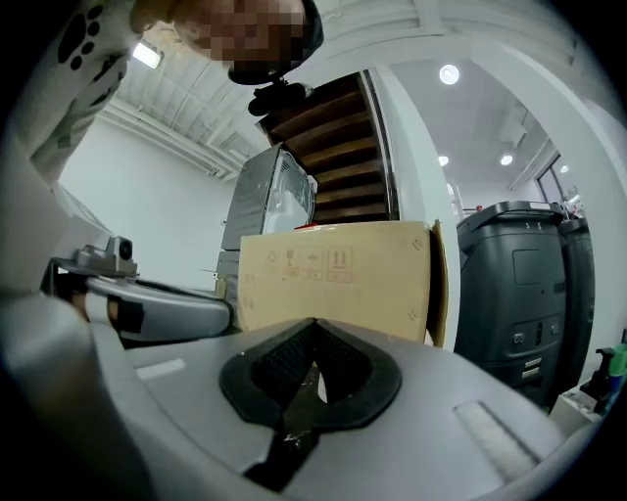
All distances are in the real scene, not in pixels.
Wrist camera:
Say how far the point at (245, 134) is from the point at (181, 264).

207.2 cm.

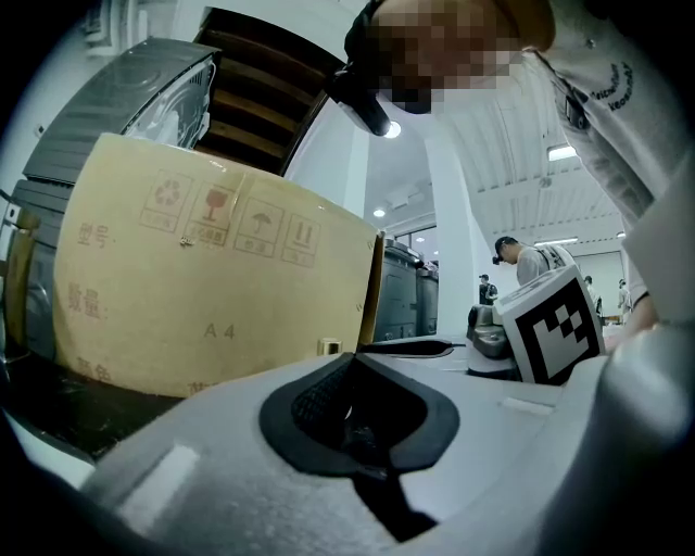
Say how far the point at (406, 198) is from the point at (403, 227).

129.0 cm.

